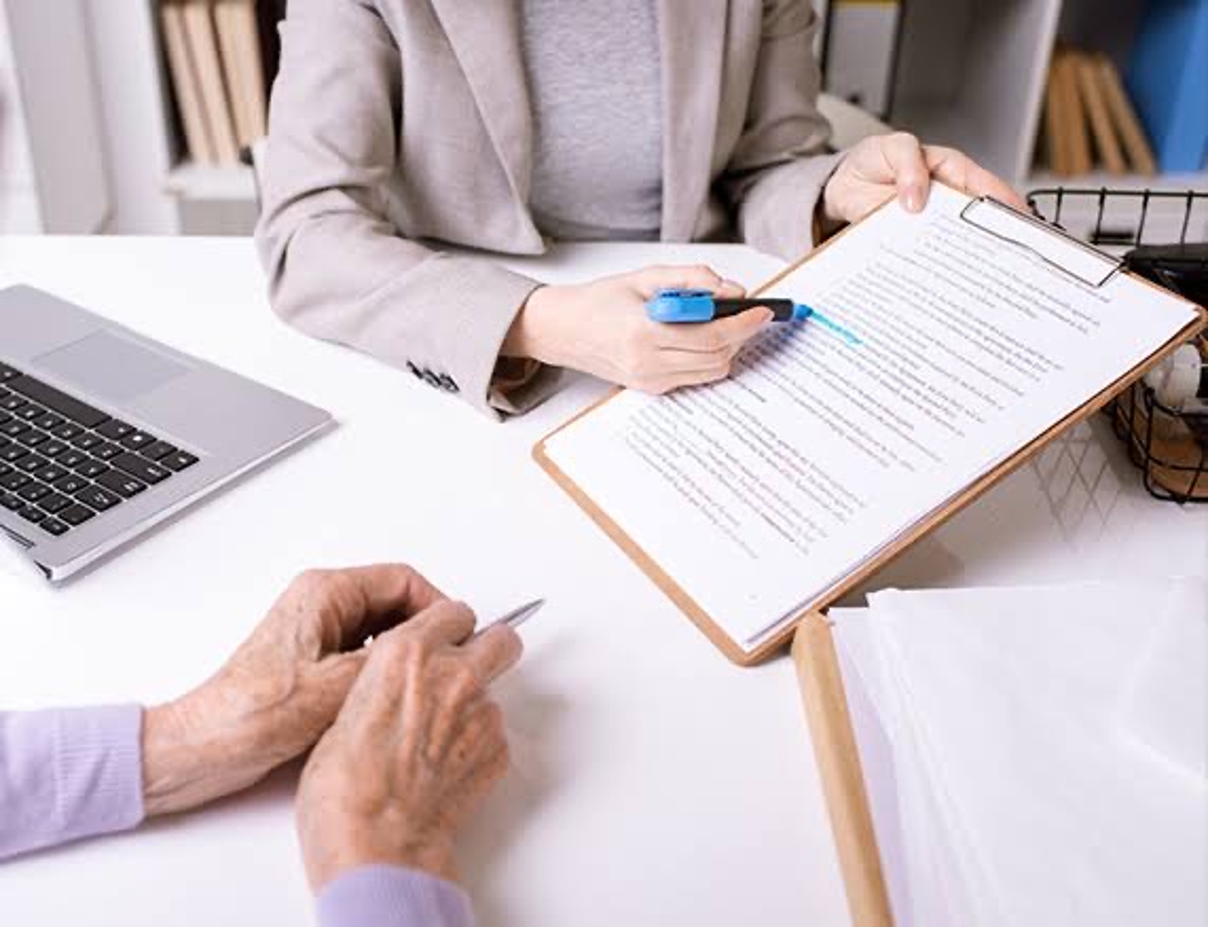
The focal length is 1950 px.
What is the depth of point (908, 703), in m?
0.884
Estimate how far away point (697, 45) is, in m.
1.369
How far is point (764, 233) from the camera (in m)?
1.399
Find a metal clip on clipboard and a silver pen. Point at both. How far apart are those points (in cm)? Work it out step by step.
Metal clip on clipboard: at (1041, 242), depth ≈ 110.3 cm
Silver pen: at (513, 616), depth ≈ 98.7 cm
Gap in the image plane ≈ 35.6 cm
Depth gap = 110.3 - 98.7 = 11.6 cm
Straight-line distance = √(gap in the image plane² + depth gap²) = √(35.6² + 11.6²) = 37.4 cm
